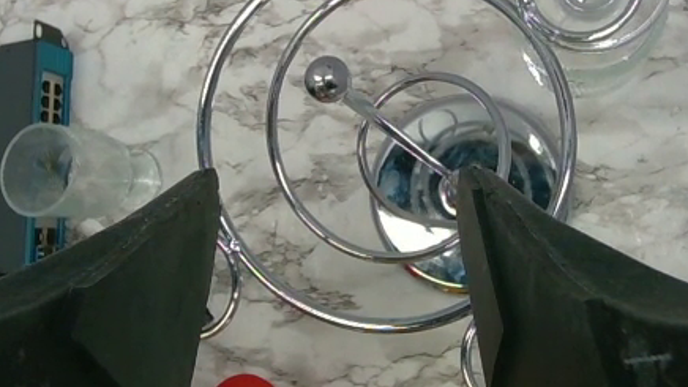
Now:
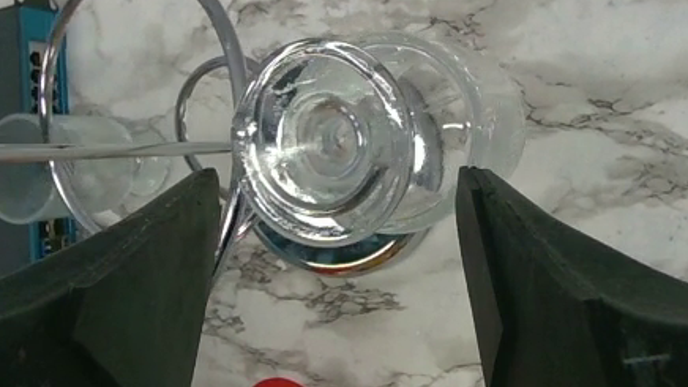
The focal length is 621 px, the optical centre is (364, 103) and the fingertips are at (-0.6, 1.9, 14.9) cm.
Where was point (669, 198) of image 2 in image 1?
[576, 212]
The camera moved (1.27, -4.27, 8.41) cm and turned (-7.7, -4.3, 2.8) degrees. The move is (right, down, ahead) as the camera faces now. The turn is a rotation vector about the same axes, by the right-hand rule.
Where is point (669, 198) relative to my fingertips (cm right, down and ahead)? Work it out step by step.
Match in image 1: (576, 212)
Lens distortion: small
Corrected for the turn = (576, 212) rotated by (7.7, 4.3, -2.8) degrees = (629, 118)
Disparity in y = 118 - 198 = -80 px
Pixels from centre = 118 - 103 = 15 px
Depth = (focal length * move down - pixels from centre * move ahead) / disparity = (621 * (-4.27) - 15 * 8.41) / (-80) = (-2651.67 - 126.15) / (-80) = -2777.82 / (-80) = 34.7 cm
Right of the camera ≈ 17.3 cm
Down from the camera ≈ 5.3 cm
From the fingertips = (right, down, depth) - fingertips = (17.3, 5.3, 34.7) - (-0.6, 1.9, 14.9) = (17.9, 3.4, 19.8) cm
Between the fingers? no
